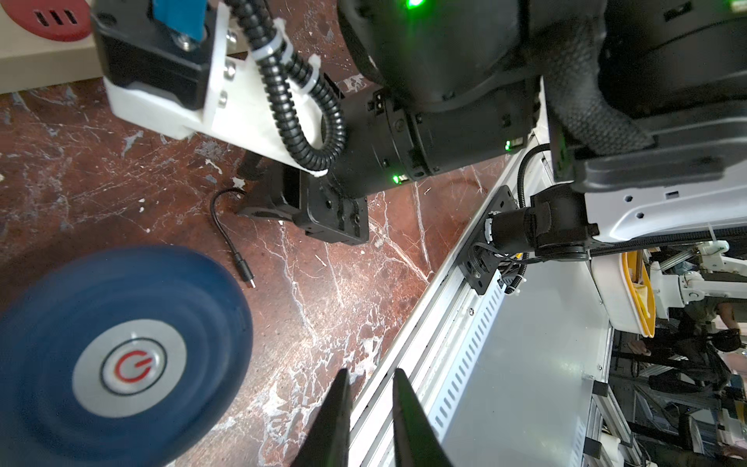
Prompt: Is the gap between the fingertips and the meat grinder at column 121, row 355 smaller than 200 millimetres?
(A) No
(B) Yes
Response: (B)

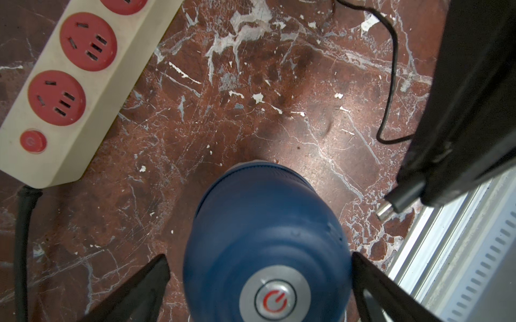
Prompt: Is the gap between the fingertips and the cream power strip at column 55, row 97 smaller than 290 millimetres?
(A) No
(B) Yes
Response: (B)

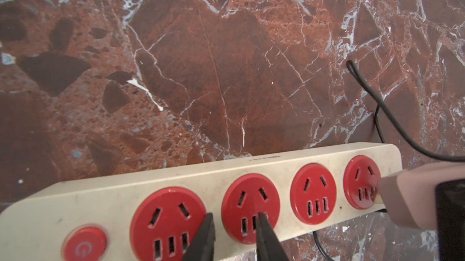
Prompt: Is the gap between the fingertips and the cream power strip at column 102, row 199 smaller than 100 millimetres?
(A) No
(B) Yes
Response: (B)

